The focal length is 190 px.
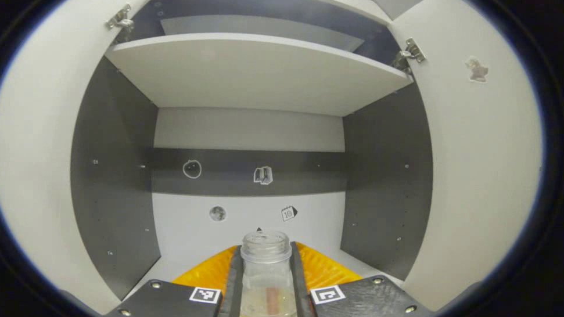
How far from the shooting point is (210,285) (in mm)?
73

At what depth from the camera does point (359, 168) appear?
0.45 metres

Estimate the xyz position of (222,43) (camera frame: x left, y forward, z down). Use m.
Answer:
(0.075, 0.189, -0.171)

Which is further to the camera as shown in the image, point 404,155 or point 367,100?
point 367,100

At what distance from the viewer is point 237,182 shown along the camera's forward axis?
42.2 centimetres

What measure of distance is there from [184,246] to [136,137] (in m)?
0.32

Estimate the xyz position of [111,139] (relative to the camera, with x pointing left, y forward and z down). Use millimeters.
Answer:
(260, 193, -31)

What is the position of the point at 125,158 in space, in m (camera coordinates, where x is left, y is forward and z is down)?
(0.276, 0.243, 0.003)

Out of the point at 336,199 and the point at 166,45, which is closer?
the point at 166,45

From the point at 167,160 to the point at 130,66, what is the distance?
10.30 inches

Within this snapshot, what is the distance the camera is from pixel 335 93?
1.185 ft

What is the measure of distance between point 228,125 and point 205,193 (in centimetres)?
19.2

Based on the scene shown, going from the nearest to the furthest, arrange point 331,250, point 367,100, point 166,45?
1. point 166,45
2. point 367,100
3. point 331,250

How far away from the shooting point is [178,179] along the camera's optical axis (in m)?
0.38

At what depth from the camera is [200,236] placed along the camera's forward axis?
38.4 centimetres

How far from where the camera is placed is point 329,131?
0.50 meters

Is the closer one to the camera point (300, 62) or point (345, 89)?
point (300, 62)

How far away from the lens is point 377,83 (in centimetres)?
29.9

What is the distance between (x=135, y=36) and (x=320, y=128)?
49.6 cm

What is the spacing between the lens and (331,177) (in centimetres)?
49.1

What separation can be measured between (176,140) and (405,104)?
50.9 centimetres

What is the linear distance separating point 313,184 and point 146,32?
547 millimetres

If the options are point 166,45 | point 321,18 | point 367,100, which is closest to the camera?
point 166,45
